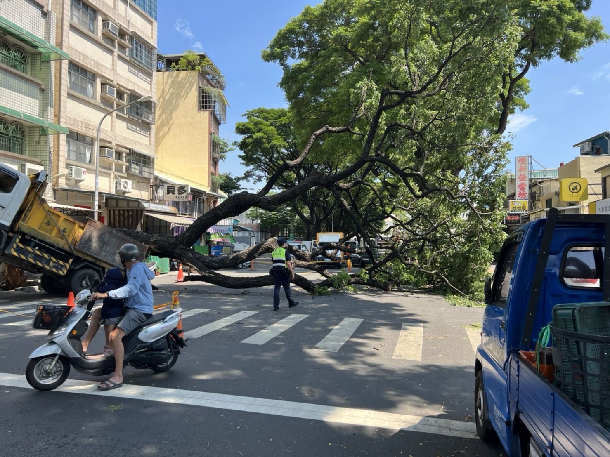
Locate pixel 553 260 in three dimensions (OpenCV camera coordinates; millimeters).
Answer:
(1819, 234, 3227)

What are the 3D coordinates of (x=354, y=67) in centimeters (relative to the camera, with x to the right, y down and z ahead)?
(217, -702, 1927)

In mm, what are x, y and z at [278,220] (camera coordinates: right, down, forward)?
(-4104, -1260, 69062)

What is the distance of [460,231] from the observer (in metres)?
14.5

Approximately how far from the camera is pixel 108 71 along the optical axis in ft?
74.7

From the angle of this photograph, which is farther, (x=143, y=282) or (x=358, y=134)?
(x=358, y=134)

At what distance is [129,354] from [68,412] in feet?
2.95

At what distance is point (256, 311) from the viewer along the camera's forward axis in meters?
10.7

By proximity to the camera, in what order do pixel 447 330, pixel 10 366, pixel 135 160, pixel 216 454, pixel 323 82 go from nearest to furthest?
pixel 216 454
pixel 10 366
pixel 447 330
pixel 323 82
pixel 135 160

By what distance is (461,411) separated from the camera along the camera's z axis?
15.2 ft

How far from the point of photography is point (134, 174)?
24.8 m

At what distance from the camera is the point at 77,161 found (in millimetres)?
20312

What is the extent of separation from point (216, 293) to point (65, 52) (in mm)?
13262

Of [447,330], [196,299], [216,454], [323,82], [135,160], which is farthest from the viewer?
[135,160]

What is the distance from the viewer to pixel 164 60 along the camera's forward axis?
127 ft

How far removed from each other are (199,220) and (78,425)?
1019 centimetres

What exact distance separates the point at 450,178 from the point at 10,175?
12.9 metres

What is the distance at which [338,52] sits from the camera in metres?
19.5

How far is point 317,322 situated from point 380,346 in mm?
2200

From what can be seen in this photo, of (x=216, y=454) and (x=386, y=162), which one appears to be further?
(x=386, y=162)

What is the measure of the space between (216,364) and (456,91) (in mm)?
11488

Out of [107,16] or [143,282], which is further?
[107,16]

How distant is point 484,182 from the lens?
14375mm
